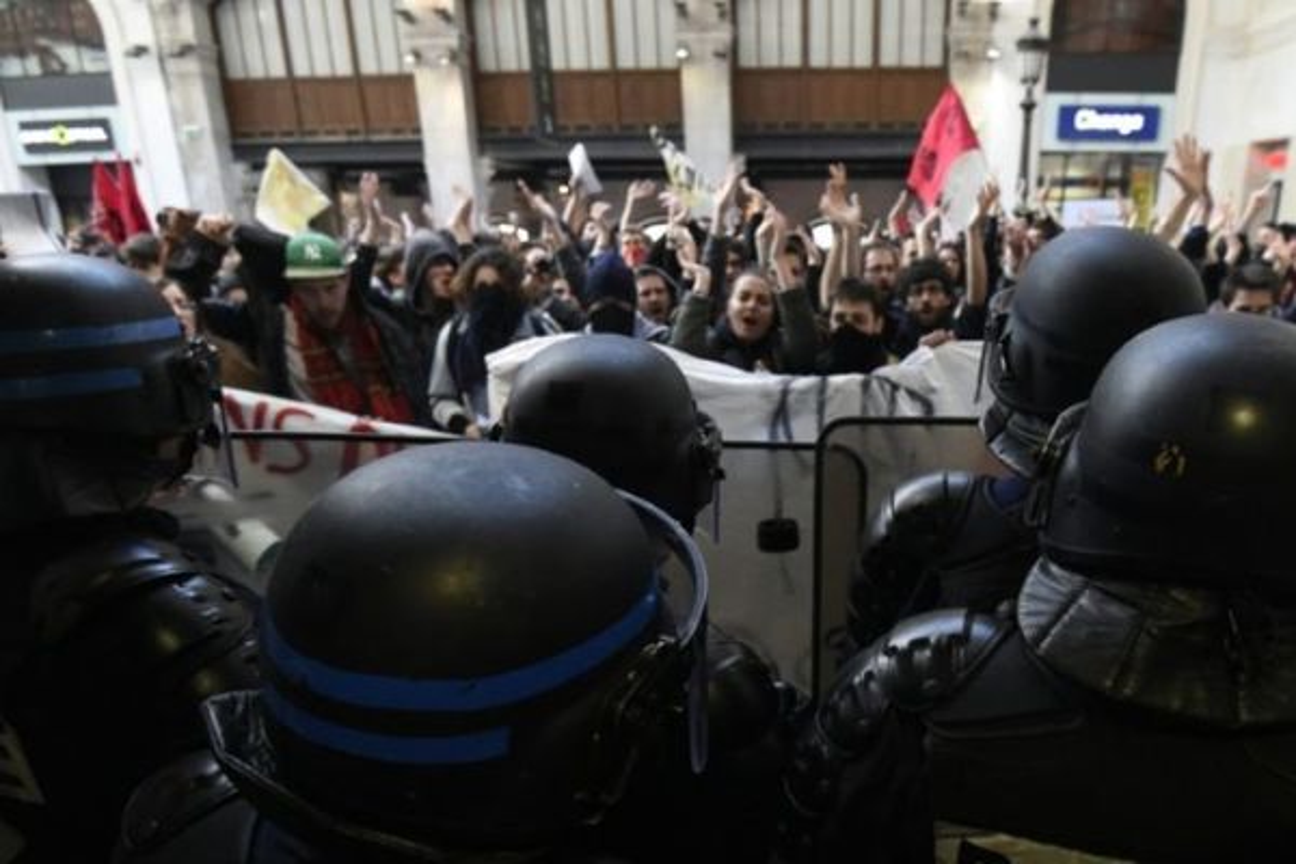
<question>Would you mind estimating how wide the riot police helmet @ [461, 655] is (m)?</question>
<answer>0.266m.</answer>
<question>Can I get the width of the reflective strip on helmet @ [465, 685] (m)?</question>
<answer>0.019m.</answer>
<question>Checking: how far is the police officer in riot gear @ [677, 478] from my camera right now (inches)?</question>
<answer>48.3in.</answer>
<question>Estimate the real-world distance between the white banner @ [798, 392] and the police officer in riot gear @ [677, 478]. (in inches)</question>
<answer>28.9in.</answer>
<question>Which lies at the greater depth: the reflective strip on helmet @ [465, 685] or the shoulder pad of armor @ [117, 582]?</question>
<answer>The shoulder pad of armor.</answer>
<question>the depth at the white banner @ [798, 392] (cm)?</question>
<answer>190.8cm.</answer>
